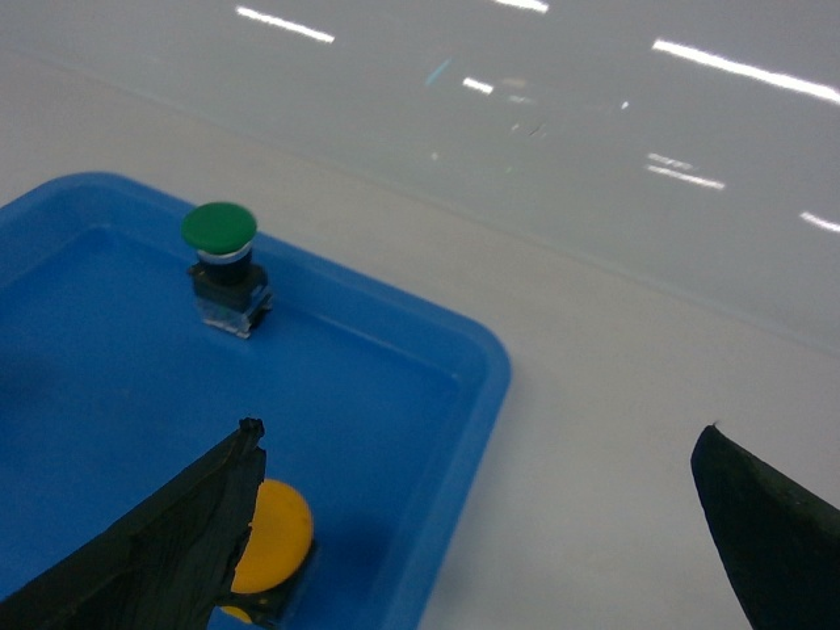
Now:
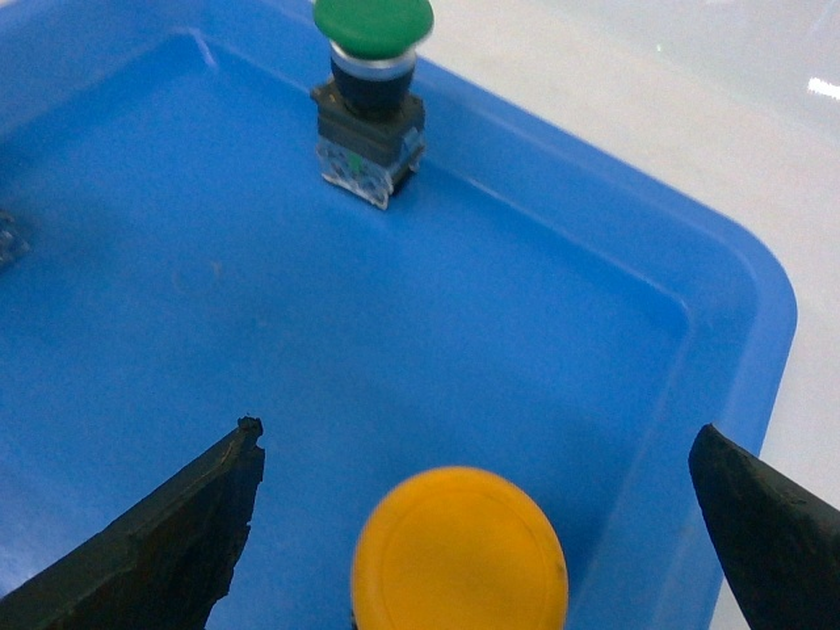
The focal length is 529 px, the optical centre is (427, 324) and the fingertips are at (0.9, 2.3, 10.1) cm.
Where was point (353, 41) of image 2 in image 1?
[207, 246]
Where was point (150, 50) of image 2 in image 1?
[72, 242]
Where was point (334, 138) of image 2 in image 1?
[206, 297]
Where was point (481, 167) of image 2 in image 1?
[313, 301]
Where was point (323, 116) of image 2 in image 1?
[197, 285]
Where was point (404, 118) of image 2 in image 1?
[252, 280]
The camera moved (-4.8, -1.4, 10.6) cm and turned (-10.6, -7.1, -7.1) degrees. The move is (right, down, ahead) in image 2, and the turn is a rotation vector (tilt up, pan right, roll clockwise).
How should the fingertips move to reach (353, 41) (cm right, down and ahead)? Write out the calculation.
In image 1: (207, 246)
Lens distortion: small
Corrected for the turn = (207, 246) rotated by (10.6, 7.1, 7.1) degrees = (289, 124)
Shift in y = 124 - 41 = 83 px
Pixels from centre = 124 - 324 = -200 px
Depth = (focal length * move down - pixels from centre * move ahead) / shift = (529 * (-1.4) - (-200) * 10.6) / 83 = (-740.6 - (-2120)) / 83 = 1379.4 / 83 = 16.6 cm
Right of the camera = (x - centre x) * depth / focal length = (353 - 427) * 16.6 / 529 = -2.3 cm
Down from the camera = (y - centre y) * depth / focal length = (41 - 324) * 16.6 / 529 = -8.9 cm
Offset = (right, down, depth) - fingertips = (-2.3, -8.9, 16.6) - (0.9, 2.3, 10.1) = (-3.2, -11.2, 6.5) cm
Would the fingertips close on that exact spot? no
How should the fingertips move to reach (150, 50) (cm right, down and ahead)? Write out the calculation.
In image 1: (72, 242)
Lens distortion: small
Corrected for the turn = (72, 242) rotated by (10.6, 7.1, 7.1) degrees = (163, 108)
Shift in y = 108 - 50 = 58 px
Pixels from centre = 108 - 324 = -216 px
Depth = (focal length * move down - pixels from centre * move ahead) / shift = (529 * (-1.4) - (-216) * 10.6) / 58 = (-740.6 - (-2289.6)) / 58 = 1549 / 58 = 26.7 cm
Right of the camera ≈ -14.1 cm
Down from the camera ≈ -14.0 cm
Offset = (right, down, depth) - fingertips = (-14.1, -14.0, 26.7) - (0.9, 2.3, 10.1) = (-15.0, -16.3, 16.6) cm
Would the fingertips close on that exact spot? no
